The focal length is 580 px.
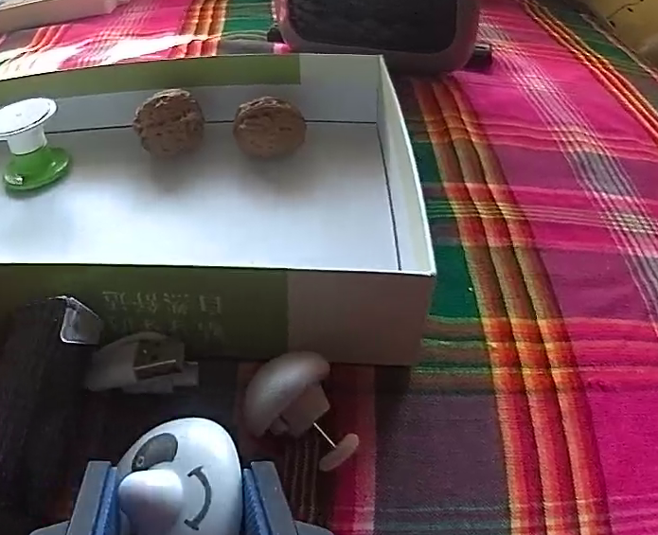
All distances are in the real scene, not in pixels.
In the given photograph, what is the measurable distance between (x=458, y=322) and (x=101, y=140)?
184mm

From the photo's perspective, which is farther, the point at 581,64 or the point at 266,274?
the point at 581,64

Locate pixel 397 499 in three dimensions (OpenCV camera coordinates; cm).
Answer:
(1.9, 5.7, 13.8)

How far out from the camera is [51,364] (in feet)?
0.414

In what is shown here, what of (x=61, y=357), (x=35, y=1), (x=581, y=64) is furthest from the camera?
(x=35, y=1)

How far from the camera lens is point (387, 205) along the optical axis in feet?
0.730

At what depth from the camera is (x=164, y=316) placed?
152mm

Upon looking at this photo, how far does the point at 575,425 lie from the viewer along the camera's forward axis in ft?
0.513

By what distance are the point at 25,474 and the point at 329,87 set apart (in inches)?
8.13

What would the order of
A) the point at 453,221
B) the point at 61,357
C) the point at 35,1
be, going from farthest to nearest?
the point at 35,1
the point at 453,221
the point at 61,357

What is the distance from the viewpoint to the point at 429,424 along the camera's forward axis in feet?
0.508

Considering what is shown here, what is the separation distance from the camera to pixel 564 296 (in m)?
0.195

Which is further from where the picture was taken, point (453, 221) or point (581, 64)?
point (581, 64)

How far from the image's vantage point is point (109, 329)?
6.15 inches

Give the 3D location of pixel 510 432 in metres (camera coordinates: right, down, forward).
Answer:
(0.053, 0.044, 0.154)

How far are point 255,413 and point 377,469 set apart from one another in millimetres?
36

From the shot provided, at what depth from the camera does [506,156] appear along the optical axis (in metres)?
0.262

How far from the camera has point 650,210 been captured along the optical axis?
0.240m

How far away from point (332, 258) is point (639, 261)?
0.126m

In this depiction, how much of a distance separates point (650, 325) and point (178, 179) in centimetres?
19.3

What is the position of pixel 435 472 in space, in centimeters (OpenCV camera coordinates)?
(3.0, 5.2, 14.5)

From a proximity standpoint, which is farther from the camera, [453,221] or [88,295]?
[453,221]

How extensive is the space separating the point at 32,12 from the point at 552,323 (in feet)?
1.525
